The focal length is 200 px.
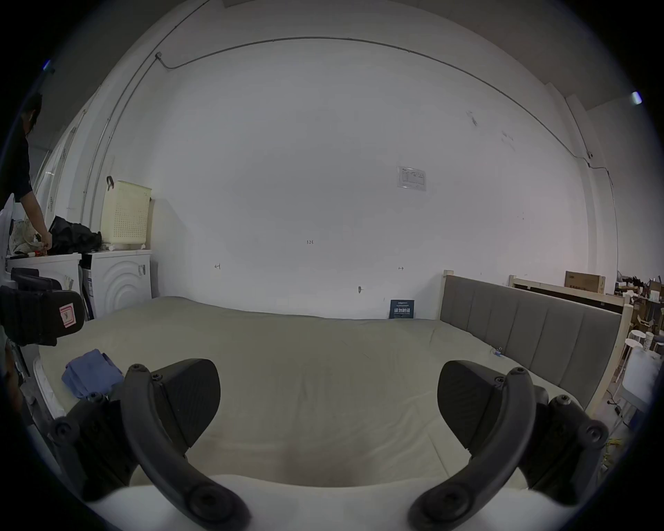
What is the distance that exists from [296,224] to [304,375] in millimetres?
904

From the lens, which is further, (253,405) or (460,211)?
(460,211)

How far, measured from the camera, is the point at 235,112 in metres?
1.14

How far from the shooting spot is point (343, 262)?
1.24 m

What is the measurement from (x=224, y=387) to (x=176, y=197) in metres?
1.47

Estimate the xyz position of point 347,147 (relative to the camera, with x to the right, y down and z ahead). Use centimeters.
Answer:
(10.5, -81.5, 119.9)

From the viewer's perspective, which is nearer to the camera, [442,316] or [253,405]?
[253,405]

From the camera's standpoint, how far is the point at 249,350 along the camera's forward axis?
679 mm

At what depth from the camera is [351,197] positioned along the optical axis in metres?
1.22

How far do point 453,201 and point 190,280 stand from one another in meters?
2.05

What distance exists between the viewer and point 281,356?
2.197 feet

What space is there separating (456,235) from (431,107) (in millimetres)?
1150

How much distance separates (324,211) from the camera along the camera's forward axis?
122.0 centimetres

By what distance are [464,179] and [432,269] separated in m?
0.79

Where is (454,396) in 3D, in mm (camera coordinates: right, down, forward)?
(55, 59, 64)

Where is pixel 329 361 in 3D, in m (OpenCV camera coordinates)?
(-0.009, 0.351, 0.671)

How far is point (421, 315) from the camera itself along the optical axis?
127.7 cm

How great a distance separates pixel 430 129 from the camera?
1.21 metres

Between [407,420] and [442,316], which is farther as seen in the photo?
[442,316]

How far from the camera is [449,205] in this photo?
1.25 meters

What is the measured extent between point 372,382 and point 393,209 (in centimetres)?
105.0
